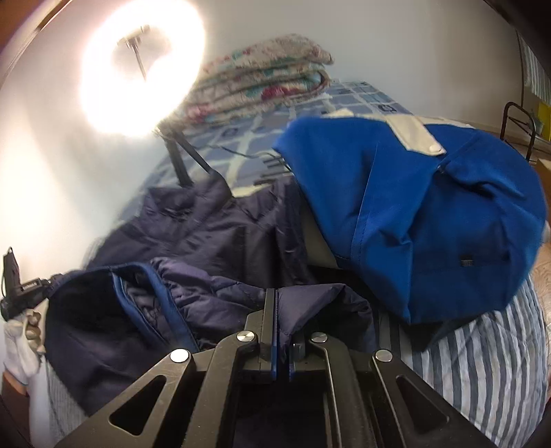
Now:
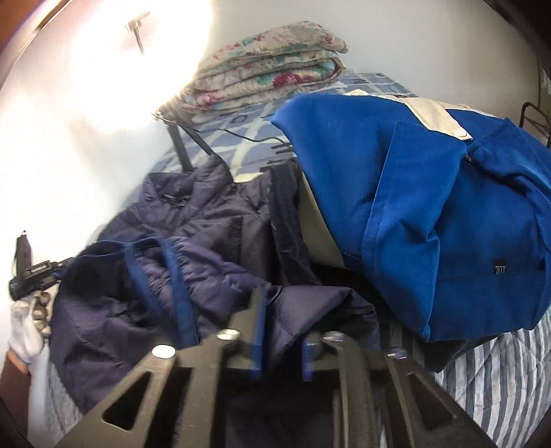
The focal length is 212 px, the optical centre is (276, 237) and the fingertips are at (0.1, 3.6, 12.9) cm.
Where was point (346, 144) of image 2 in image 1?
[336, 167]
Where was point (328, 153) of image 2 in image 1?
[320, 175]
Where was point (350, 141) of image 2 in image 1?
[339, 164]
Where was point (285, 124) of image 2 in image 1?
[286, 151]
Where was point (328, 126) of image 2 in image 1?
[320, 152]
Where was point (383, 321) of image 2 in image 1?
[375, 312]
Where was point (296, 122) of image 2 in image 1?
[294, 149]
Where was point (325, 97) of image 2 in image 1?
[316, 123]
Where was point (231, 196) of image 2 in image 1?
[232, 210]
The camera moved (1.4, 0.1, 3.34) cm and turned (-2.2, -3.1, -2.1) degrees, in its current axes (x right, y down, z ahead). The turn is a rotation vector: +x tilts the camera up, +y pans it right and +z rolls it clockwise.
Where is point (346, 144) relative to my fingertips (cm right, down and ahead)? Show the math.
Match in image 1: (336, 167)
Lens distortion: too large to triangulate
Estimated depth ≈ 13.8 cm
Right of the camera ≈ 5.2 cm
Down from the camera ≈ -6.8 cm
From the fingertips = (right, down, depth) − fingertips = (5.2, -6.8, 13.8) − (0.1, 3.6, 12.9) = (5.1, -10.4, 0.9) cm
Between the fingers? no
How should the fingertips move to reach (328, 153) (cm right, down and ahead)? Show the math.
Match in image 1: (320, 175)
Lens distortion: too large to triangulate
Estimated depth ≈ 13.9 cm
Right of the camera ≈ 3.7 cm
Down from the camera ≈ -6.0 cm
From the fingertips = (right, down, depth) − fingertips = (3.7, -6.0, 13.9) − (0.1, 3.6, 12.9) = (3.6, -9.6, 1.0) cm
Between the fingers? no
